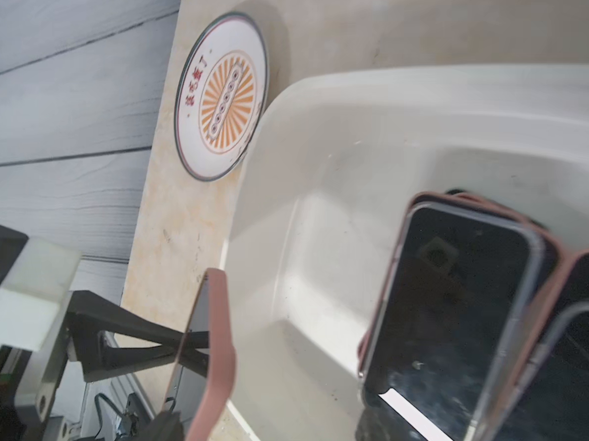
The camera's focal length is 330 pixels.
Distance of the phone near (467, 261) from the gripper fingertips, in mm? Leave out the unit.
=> 162
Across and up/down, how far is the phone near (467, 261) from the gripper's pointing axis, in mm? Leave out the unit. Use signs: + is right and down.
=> 117, 22
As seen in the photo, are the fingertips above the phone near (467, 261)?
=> no
